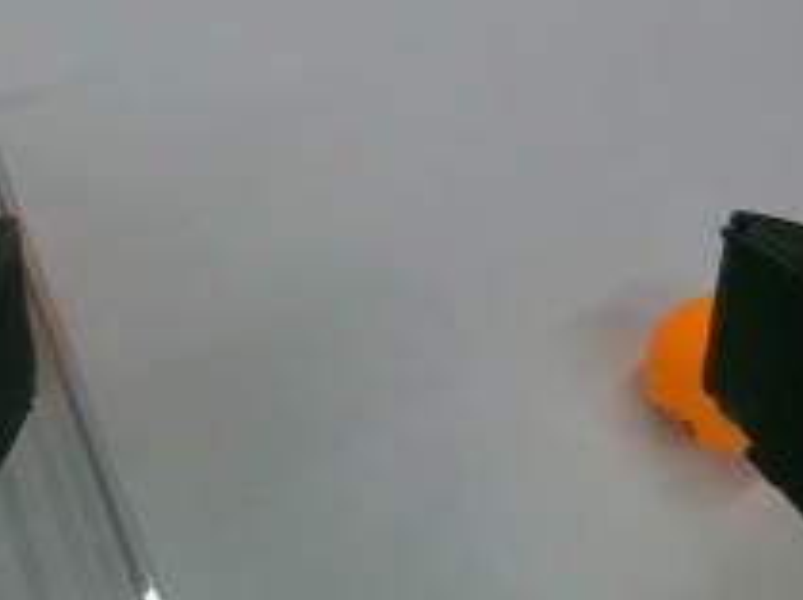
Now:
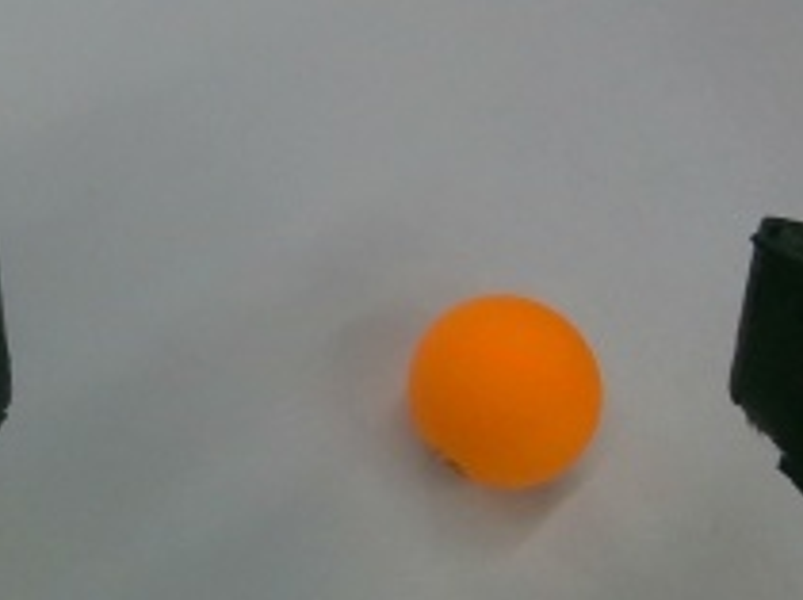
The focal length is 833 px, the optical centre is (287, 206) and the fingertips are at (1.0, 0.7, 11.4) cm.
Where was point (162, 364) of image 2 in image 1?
[434, 333]
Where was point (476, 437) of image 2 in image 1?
[697, 408]
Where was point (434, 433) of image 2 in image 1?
[667, 403]
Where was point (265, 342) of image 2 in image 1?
[516, 322]
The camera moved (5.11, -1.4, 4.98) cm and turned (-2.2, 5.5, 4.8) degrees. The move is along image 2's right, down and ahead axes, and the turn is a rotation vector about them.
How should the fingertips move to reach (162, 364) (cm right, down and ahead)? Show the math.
Match in image 1: (434, 333)
Lens distortion: small
Without the rotation = (434, 333) rotated by (2.2, -5.5, -4.8) degrees = (361, 290)
Shift in x = 361 - 162 = 199 px
Pixels from centre = 361 - 287 = 74 px
Depth = (focal length · move right - pixels from centre · move ahead) / shift = (833 · 5.11 - 74 · 4.98) / 199 = (4256.63 - 368.52) / 199 = 3888.11 / 199 = 19.5 cm
Right of the camera = (x - centre x) · depth / focal length = (162 - 287) · 19.5 / 833 = -2.9 cm
Down from the camera = (y - centre y) · depth / focal length = (364 - 206) · 19.5 / 833 = 3.7 cm
From the fingertips = (right, down, depth) - fingertips = (-2.9, 3.7, 19.5) - (1.0, 0.7, 11.4) = (-3.9, 3.0, 8.1) cm
Between the fingers? no
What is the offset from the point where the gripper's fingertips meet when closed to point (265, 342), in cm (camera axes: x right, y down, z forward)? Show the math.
Match in image 1: (516, 322)
Lens distortion: small
Without the rotation = (516, 322) rotated by (2.2, -5.5, -4.8) degrees = (439, 272)
Shift in x = 439 - 265 = 174 px
Pixels from centre = 439 - 287 = 152 px
Depth = (focal length · move right - pixels from centre · move ahead) / shift = (833 · 5.11 - 152 · 4.98) / 174 = (4256.63 - 756.96) / 174 = 3499.67 / 174 = 20.1 cm
Right of the camera = (x - centre x) · depth / focal length = (265 - 287) · 20.1 / 833 = -0.5 cm
Down from the camera = (y - centre y) · depth / focal length = (342 - 206) · 20.1 / 833 = 3.3 cm
From the fingertips = (right, down, depth) - fingertips = (-0.5, 3.3, 20.1) - (1.0, 0.7, 11.4) = (-1.5, 2.6, 8.7) cm
Between the fingers? no
